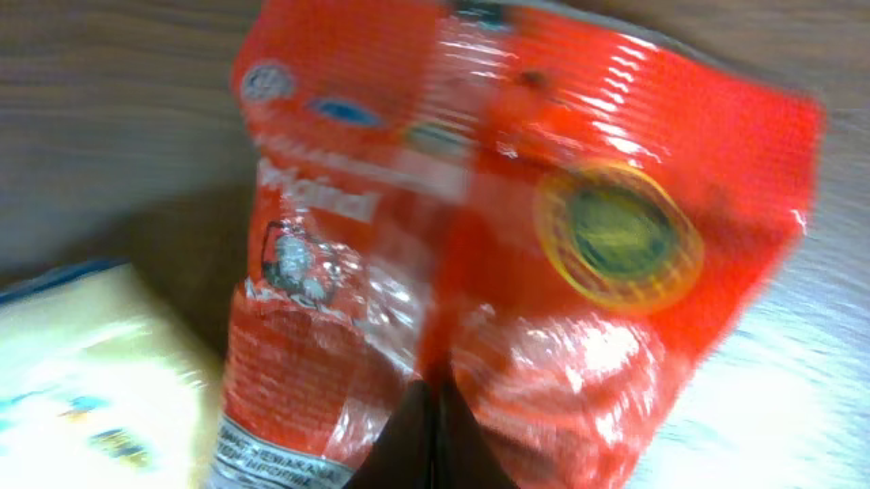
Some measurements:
The gap between the jaw tips and the orange pack near (536, 181) is about 6 cm.
